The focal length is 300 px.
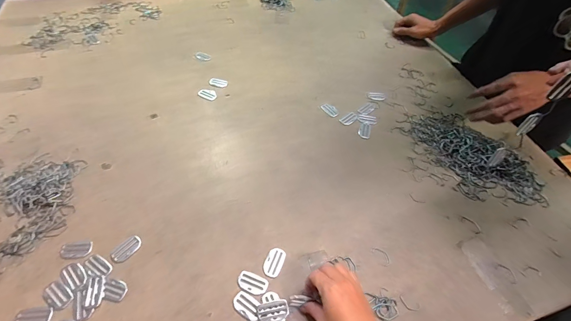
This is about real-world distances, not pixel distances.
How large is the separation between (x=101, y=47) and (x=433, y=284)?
3.176ft

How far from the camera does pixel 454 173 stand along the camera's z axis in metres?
0.611

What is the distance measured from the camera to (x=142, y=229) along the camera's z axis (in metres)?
0.512

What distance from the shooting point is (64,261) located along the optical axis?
0.471 m

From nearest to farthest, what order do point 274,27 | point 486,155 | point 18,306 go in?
point 18,306 → point 486,155 → point 274,27

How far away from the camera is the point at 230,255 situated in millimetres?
491

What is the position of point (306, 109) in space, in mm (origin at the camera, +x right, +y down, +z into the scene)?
(51, -120, 710)

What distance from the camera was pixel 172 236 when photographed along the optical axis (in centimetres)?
50.6

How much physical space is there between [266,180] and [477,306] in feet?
1.317

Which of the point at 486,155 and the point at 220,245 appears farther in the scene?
the point at 486,155

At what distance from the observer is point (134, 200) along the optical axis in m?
0.545

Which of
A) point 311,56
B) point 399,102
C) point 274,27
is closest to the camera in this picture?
point 399,102

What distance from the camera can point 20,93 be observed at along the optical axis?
699 millimetres

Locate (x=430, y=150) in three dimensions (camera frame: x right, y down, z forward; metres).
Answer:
(0.312, -0.022, 0.644)

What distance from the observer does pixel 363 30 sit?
93.0 centimetres

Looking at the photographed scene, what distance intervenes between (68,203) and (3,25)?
0.717 meters

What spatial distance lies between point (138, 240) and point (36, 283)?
147mm

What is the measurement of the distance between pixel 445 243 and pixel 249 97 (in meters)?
0.511

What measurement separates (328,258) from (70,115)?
0.634 metres

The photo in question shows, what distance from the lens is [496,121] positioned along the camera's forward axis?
0.612 metres

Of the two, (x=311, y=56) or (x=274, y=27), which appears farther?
(x=274, y=27)

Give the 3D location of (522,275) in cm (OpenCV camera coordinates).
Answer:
(39.2, 19.0, 49.6)
